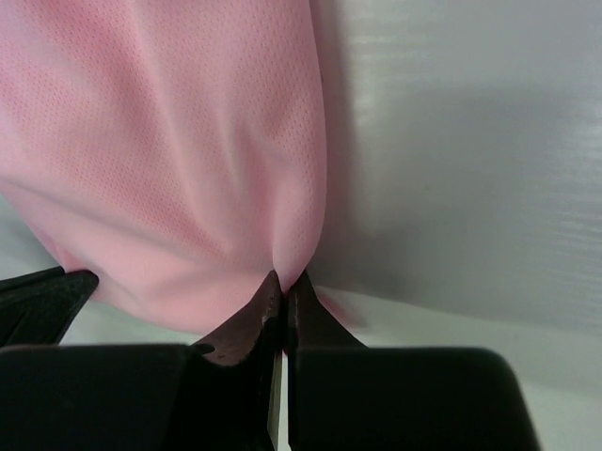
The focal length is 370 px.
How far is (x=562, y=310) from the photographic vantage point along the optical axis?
4.18 inches

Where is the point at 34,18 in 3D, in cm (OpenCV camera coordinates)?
(-8.6, -6.7, 11.8)

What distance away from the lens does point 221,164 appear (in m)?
0.123

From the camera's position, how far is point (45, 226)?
7.59 inches

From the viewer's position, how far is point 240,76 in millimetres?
100

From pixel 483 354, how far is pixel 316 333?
52mm

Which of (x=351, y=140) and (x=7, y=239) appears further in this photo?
(x=7, y=239)

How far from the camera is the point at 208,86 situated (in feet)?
0.354

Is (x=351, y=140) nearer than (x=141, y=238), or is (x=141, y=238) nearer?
(x=351, y=140)

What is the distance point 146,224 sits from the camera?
0.495 feet

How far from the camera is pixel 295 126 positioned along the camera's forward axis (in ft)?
0.336

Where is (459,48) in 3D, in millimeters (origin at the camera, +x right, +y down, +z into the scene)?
(33, -37, 77)

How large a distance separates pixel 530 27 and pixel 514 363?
0.107 m

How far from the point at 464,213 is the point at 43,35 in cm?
14.3

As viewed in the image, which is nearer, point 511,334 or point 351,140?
point 351,140

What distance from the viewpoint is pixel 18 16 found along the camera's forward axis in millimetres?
120

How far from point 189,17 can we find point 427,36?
2.42 inches
